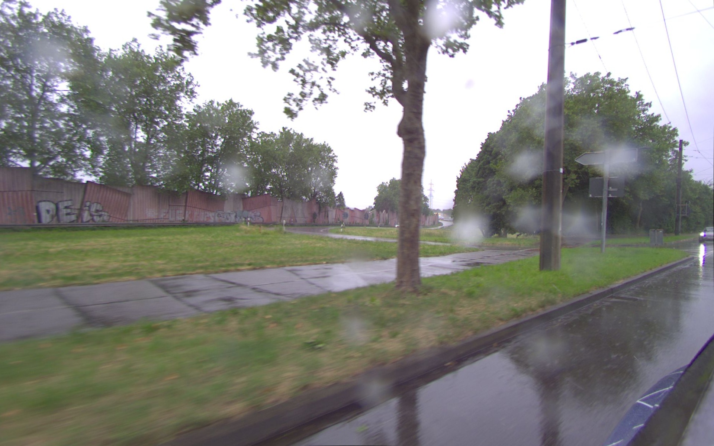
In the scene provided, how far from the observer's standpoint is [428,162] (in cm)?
637

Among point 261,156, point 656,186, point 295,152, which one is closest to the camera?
point 656,186

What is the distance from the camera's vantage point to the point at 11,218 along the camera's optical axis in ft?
94.8

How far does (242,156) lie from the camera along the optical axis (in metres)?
55.4

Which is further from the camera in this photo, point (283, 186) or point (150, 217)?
point (283, 186)

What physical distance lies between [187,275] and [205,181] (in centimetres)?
4008

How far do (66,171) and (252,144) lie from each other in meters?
26.5

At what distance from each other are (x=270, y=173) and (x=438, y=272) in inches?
2124

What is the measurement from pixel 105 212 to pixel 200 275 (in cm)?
3359

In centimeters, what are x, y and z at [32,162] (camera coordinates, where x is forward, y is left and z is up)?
(3011, 2610, 442)

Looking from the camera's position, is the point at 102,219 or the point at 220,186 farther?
the point at 220,186

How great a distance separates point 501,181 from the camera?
4591cm

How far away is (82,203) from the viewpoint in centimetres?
3377

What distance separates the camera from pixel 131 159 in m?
37.6

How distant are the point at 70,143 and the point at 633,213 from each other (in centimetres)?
7004

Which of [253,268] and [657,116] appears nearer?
[253,268]

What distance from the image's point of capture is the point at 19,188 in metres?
29.4

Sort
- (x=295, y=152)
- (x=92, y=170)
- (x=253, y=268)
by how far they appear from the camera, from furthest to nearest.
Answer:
(x=295, y=152) → (x=92, y=170) → (x=253, y=268)

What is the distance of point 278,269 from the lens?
33.1ft

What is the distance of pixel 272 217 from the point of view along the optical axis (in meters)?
61.5

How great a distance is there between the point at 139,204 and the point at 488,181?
41248mm

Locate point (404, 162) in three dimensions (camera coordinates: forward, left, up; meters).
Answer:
(6.47, -0.91, 0.95)

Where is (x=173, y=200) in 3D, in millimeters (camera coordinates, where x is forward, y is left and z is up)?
(43183, 20961, 2033)
